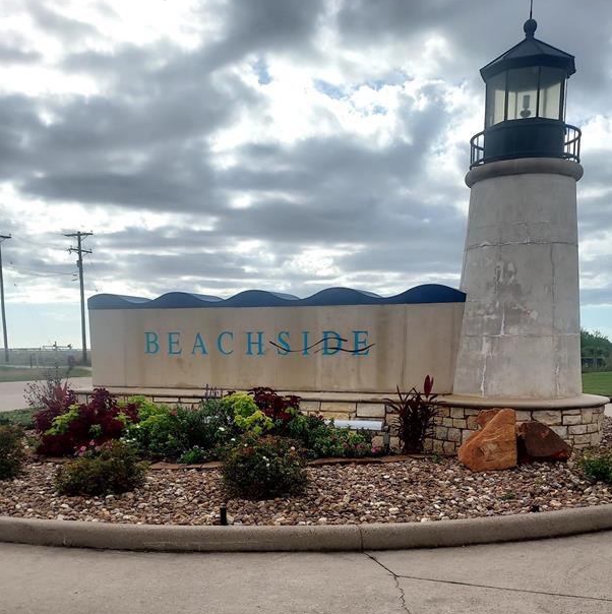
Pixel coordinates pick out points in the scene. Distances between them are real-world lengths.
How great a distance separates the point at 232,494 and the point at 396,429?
3967 mm

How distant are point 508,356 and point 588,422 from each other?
1.57 metres

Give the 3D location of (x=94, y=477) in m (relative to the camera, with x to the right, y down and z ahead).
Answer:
(-2.27, 1.83, 6.38)

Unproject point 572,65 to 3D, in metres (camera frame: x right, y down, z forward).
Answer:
(4.45, -4.01, 10.24)

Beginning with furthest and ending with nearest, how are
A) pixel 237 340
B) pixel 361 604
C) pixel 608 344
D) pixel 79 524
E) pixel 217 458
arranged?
pixel 608 344 → pixel 237 340 → pixel 217 458 → pixel 79 524 → pixel 361 604

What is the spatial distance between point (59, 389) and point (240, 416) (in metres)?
5.29

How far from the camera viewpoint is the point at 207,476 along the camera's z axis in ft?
24.0

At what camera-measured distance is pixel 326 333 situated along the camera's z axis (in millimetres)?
11074

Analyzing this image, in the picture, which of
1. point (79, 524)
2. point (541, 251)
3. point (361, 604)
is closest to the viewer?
point (361, 604)

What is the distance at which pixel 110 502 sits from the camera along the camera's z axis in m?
6.16

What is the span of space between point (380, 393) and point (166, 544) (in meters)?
6.10

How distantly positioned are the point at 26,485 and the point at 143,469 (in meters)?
1.48

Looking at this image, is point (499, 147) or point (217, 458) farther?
point (499, 147)

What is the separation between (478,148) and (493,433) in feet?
17.2

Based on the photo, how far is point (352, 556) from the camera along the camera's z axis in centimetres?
494

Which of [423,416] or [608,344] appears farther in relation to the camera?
[608,344]

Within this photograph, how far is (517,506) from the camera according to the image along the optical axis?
5995mm

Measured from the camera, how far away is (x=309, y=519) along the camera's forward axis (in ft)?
18.1

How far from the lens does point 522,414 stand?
920 cm

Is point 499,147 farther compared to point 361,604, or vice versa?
point 499,147

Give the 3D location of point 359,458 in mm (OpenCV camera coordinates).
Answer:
(744, 2123, 8309)

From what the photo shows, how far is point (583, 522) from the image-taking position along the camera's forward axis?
5.57 meters

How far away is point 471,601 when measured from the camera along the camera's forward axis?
4009 millimetres
